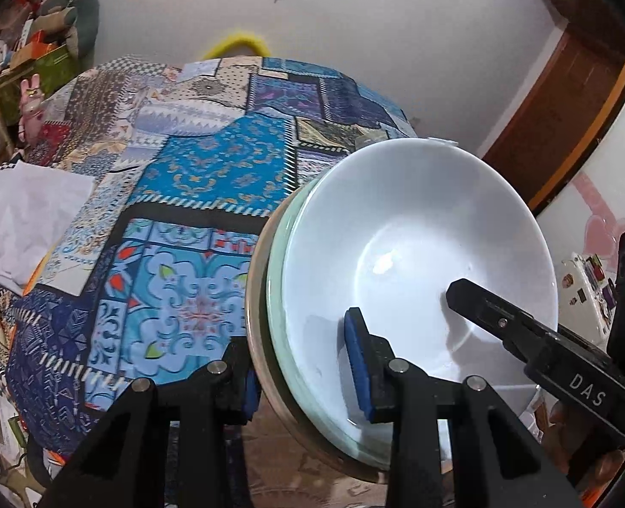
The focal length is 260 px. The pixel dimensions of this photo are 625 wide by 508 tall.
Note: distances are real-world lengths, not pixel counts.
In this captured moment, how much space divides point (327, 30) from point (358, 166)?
151.8 cm

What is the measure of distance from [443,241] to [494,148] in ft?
7.95

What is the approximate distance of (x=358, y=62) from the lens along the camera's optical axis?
125.6cm

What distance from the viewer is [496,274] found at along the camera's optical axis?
5.28 inches

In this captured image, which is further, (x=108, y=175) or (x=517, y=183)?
(x=517, y=183)

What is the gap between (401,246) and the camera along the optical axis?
0.15m

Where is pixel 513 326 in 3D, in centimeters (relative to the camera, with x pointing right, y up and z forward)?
(9.4, -3.4, 9.3)

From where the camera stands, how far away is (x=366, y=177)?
0.12 meters

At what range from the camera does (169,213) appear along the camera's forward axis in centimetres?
25.2

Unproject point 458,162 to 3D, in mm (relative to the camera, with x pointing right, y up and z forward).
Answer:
(82, 51, 124)

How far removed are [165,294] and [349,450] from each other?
0.648 feet

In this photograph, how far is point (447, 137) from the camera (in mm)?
1845

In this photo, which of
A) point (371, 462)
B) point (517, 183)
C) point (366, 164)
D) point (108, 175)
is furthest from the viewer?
point (517, 183)

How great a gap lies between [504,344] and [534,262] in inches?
2.17

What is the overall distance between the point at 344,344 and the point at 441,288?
71mm

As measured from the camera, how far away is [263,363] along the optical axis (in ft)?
0.27

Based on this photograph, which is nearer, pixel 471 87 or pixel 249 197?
pixel 249 197

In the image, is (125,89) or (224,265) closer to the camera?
(224,265)

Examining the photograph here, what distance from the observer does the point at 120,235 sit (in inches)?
8.62

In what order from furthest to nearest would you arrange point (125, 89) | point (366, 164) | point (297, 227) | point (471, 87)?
point (471, 87), point (125, 89), point (366, 164), point (297, 227)

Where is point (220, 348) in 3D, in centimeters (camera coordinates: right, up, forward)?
(-7.5, -7.8, 19.6)

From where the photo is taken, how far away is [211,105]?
0.47 meters

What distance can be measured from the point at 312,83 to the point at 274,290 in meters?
0.76
